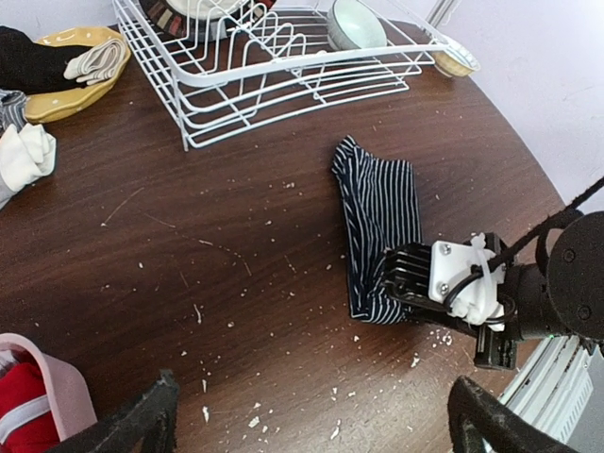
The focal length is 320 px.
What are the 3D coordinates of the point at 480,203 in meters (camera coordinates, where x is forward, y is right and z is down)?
(0.412, 0.245, -0.046)

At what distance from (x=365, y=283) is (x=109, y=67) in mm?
376

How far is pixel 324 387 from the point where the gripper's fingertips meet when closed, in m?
0.167

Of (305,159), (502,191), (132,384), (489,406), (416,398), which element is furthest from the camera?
(502,191)

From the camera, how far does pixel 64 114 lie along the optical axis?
264 mm

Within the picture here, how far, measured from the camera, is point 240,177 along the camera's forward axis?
307 mm

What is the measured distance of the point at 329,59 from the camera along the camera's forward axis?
0.261m

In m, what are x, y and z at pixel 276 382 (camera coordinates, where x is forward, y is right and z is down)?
(0.234, -0.027, 0.117)

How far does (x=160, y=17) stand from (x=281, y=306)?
0.377 metres

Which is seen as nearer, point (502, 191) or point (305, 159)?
point (305, 159)

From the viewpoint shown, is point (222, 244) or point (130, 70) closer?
point (222, 244)

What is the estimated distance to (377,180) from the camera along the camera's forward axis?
346 mm

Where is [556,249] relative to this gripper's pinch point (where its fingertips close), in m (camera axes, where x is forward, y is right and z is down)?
(0.027, 0.116, -0.046)

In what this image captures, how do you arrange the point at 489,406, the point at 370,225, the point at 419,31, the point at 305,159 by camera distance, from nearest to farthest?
the point at 489,406, the point at 370,225, the point at 305,159, the point at 419,31

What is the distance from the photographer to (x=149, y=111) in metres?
0.309

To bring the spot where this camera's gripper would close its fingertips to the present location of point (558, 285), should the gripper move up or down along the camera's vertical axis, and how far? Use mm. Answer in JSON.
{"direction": "up", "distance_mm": 29}

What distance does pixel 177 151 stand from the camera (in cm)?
29.8

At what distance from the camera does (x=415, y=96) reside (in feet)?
1.591

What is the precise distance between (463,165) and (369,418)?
0.376m

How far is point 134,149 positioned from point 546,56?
2.657 feet

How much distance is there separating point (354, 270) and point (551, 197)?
1.655ft

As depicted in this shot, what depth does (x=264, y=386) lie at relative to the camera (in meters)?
0.230

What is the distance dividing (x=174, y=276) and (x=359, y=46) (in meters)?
0.391

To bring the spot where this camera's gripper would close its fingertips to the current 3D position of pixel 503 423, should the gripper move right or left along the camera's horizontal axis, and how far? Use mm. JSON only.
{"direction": "right", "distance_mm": 48}

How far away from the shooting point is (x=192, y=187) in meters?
0.286

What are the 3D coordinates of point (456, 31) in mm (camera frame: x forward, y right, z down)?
(660, 384, -538)

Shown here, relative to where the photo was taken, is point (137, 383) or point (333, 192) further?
point (333, 192)
